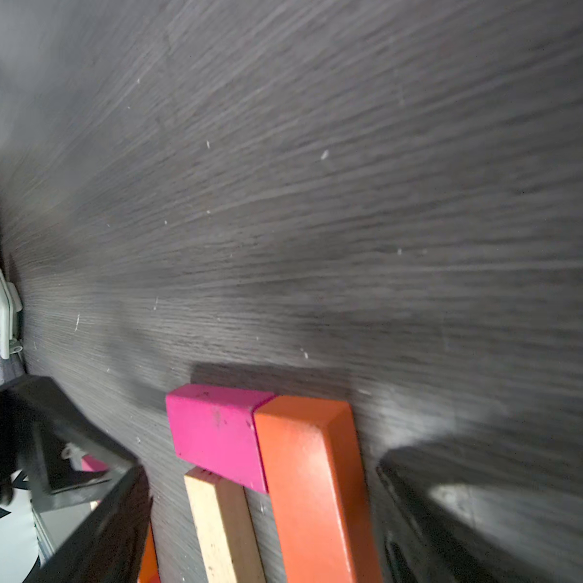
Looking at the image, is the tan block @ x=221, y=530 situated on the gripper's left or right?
The tan block @ x=221, y=530? left.
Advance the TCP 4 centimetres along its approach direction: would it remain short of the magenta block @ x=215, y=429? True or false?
False.
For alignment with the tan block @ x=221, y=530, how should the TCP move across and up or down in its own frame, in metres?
Shift 0.019 metres left and 0.052 metres down.
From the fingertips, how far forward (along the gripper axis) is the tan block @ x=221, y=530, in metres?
Something like 0.016 metres.
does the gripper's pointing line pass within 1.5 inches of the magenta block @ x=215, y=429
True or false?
True.
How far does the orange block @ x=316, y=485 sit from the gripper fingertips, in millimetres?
roughly 14 millimetres
